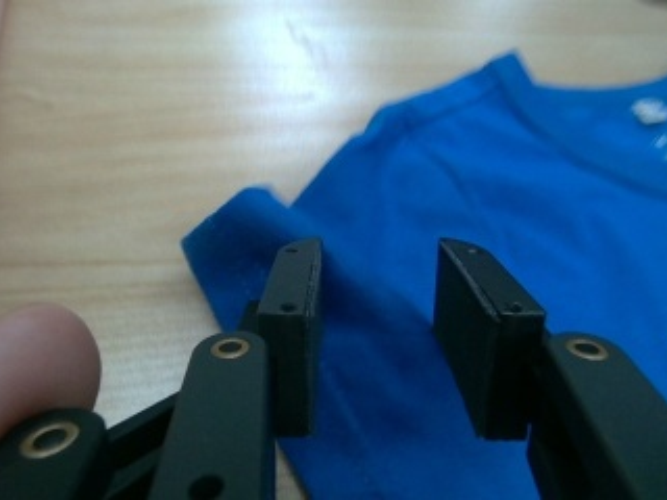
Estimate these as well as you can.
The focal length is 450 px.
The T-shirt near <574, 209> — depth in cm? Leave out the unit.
16.2
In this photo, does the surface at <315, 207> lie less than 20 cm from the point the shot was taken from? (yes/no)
Yes.
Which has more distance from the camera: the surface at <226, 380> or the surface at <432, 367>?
surface at <432, 367>
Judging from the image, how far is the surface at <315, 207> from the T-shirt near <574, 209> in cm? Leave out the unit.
9.5
